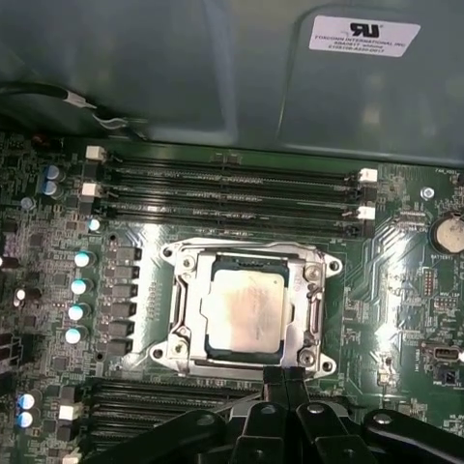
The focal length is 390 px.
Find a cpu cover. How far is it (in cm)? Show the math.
Position in the image: (315, 302)
Opposite edges: (172, 305), (322, 313)
Size in the image = sqrt((322 - 172)**2 + (313 - 305)**2) = 150 px
True size ~ 8.2 cm
Depth = focal length * true size / size in the image = 390 * 8.2 / 150 = 21.3 cm
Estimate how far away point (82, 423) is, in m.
0.20
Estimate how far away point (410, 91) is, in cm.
14.5
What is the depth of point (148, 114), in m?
0.20
